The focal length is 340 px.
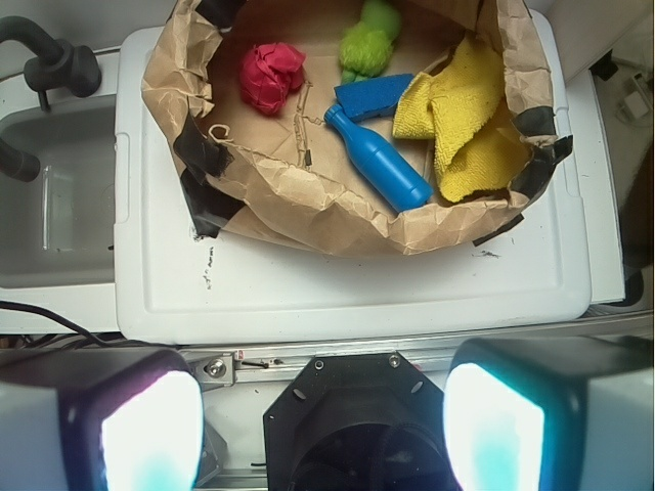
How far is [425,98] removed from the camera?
11.32 inches

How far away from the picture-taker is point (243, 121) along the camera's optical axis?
0.325 m

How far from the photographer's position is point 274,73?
0.298 meters

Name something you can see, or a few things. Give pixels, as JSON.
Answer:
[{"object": "white plastic tray", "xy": [348, 297]}]

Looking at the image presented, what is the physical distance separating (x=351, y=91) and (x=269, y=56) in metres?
0.080

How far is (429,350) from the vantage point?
0.322 m

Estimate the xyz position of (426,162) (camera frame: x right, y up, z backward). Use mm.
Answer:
(107, 82, -312)

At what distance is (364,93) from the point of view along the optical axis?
1.004 ft

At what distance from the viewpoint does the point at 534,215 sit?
1.089 ft

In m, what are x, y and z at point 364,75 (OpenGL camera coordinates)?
(0.051, 0.167, -0.316)

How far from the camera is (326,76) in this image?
1.076 ft

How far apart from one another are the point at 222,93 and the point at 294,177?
174 millimetres

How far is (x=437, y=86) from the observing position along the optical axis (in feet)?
0.940
